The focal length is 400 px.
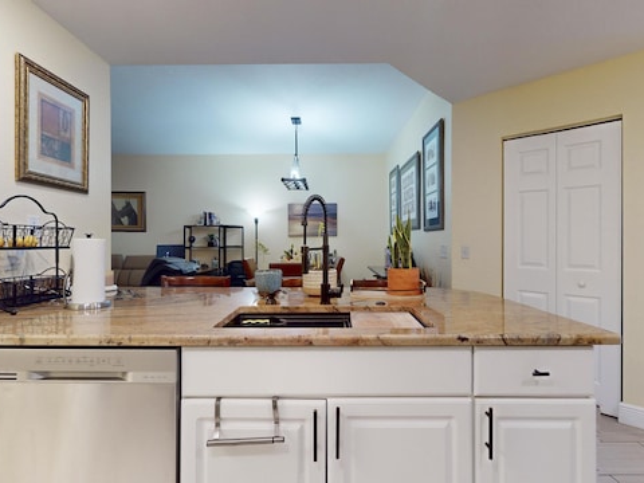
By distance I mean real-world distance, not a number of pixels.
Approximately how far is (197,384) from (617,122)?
2961mm

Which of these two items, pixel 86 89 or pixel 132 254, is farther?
pixel 132 254

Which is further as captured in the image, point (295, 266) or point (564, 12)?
point (295, 266)

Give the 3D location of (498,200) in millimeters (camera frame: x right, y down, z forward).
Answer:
(1404, -325, 3189)

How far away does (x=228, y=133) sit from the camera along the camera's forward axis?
19.1 ft

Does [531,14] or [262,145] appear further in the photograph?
[262,145]

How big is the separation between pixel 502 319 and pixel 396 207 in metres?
4.74

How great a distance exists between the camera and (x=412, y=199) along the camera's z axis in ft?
16.3

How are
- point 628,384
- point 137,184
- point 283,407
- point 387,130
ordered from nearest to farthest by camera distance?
point 283,407
point 628,384
point 387,130
point 137,184

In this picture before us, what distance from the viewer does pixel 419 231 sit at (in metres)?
4.81

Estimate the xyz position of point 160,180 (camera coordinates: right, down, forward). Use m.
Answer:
(-2.84, -1.07, 7.12)

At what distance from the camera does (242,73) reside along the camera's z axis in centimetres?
370

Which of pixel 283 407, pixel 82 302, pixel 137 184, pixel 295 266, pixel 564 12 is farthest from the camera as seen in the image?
pixel 137 184

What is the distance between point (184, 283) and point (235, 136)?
3848mm

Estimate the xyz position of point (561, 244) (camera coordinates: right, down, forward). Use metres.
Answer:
(1.73, 0.02, 2.88)

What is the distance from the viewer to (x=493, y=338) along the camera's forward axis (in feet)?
3.87

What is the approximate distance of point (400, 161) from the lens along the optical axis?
5.79 metres

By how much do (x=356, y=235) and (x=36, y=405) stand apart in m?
6.14

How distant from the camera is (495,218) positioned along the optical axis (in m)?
3.21

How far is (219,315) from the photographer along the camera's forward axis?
1.51m

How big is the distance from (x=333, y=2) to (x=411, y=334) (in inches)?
66.2

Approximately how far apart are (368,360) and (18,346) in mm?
1029

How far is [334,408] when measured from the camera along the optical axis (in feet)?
3.93
